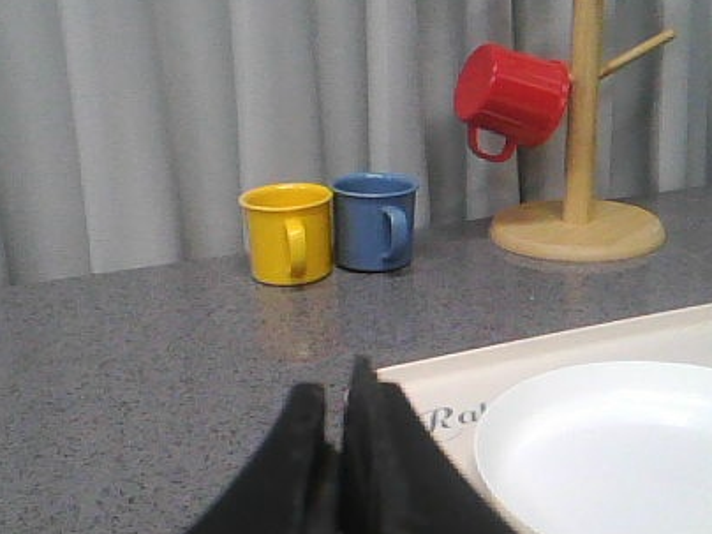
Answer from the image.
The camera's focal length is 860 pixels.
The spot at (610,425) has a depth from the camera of 46.6cm.
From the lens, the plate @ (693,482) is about 41.3cm away.
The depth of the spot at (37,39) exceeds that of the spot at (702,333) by 12.2cm.
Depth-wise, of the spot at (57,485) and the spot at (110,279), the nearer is the spot at (57,485).
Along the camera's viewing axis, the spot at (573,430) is 46.1cm out.
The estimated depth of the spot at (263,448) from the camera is 10.0cm.
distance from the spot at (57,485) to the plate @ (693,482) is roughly 31.4cm
